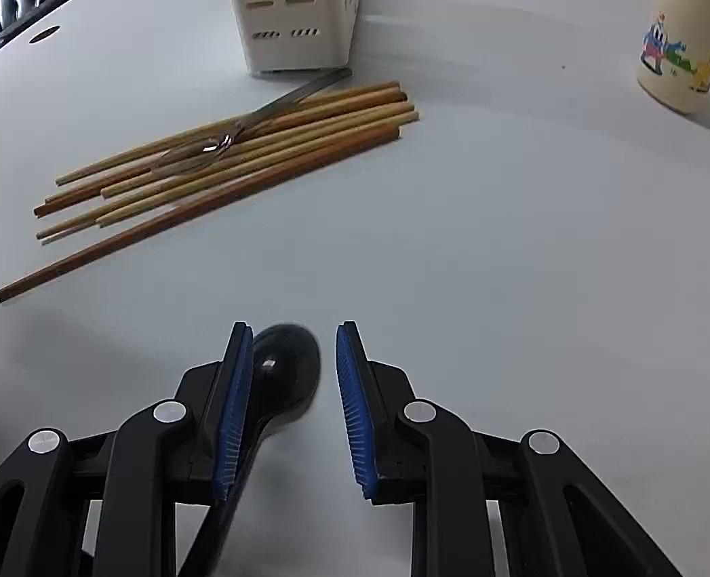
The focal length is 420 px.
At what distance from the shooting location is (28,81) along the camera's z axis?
12.72 inches

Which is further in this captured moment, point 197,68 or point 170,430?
point 197,68

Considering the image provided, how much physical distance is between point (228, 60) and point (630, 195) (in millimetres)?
309

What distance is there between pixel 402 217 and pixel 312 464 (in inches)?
4.53

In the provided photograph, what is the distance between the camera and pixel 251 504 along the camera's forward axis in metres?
0.124

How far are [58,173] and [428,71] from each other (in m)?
0.271

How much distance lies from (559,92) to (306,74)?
0.189m

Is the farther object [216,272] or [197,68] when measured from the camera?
[197,68]

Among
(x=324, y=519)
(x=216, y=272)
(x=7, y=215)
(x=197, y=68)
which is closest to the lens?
(x=324, y=519)

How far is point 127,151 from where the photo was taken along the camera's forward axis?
228 millimetres

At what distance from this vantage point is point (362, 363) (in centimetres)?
10.3

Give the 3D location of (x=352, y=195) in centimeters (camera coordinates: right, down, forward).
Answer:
(-0.1, -4.5, 20.0)

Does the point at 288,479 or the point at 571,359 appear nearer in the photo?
the point at 288,479

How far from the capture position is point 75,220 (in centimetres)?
19.0

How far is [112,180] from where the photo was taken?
8.12 inches

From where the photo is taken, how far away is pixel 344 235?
18.6cm

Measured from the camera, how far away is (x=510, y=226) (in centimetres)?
18.7

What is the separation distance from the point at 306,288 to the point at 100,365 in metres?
0.094

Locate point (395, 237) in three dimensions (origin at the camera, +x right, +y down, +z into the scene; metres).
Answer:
(0.018, -0.022, 0.185)

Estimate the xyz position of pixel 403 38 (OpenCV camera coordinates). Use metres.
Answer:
(0.046, -0.203, 0.299)

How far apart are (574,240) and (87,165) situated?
292mm

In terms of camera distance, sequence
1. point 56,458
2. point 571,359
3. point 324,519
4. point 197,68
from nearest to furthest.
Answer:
point 56,458 → point 324,519 → point 571,359 → point 197,68

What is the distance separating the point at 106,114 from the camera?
25.7 centimetres
